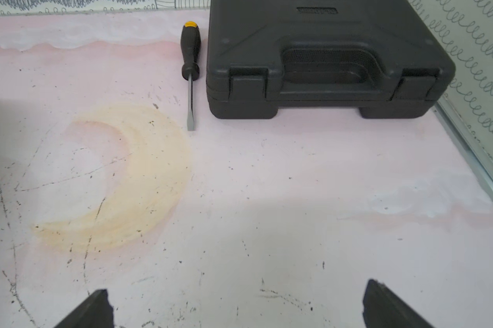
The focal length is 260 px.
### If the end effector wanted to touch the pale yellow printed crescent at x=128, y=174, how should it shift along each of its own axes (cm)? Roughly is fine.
left: 10 cm / down: 4 cm / forward: 14 cm

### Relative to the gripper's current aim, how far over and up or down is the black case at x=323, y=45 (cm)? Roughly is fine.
right: 8 cm / up: 6 cm

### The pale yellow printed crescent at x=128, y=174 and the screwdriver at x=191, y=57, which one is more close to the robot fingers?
the pale yellow printed crescent

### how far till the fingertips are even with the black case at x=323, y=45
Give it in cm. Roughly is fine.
roughly 20 cm

